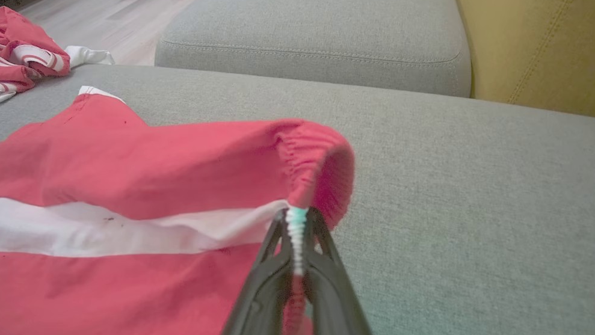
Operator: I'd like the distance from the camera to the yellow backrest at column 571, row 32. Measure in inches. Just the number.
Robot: 13.2
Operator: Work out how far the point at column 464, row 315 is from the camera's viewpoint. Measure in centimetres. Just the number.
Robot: 14.7
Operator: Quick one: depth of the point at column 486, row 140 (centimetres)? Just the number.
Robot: 25.3
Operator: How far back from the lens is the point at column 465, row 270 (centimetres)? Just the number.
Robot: 16.4
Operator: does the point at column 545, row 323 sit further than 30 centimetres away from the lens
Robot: no
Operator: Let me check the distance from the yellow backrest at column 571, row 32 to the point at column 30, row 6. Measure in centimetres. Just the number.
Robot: 268.0
